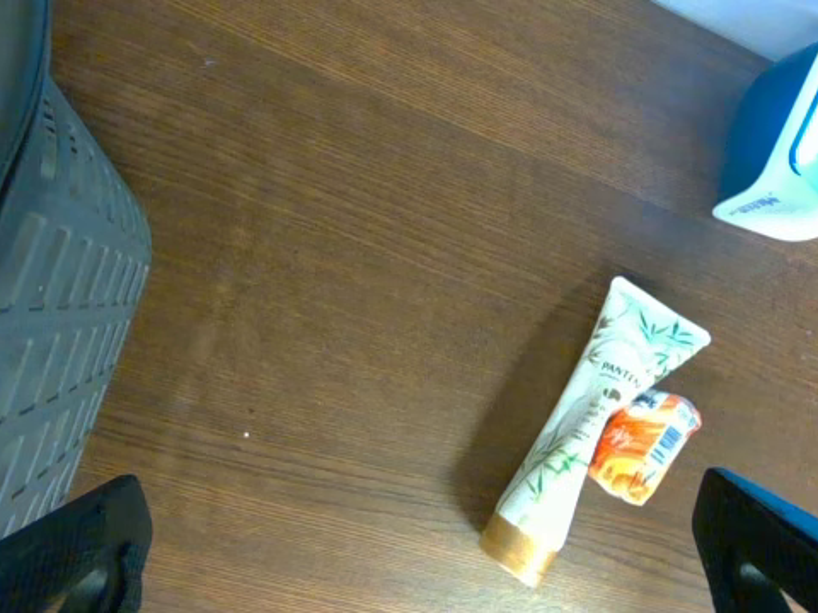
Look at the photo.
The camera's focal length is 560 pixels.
Operator: Which side of the fingers is the grey basket at pixel [5, 394] on, and how far over? (Unit: mm)
Robot: 126 to the left
Operator: How far forward, along the gripper's axis, is the grey basket at pixel [5, 394] from the tips of the jaws? (Unit: mm) Digits only.
Robot: 66
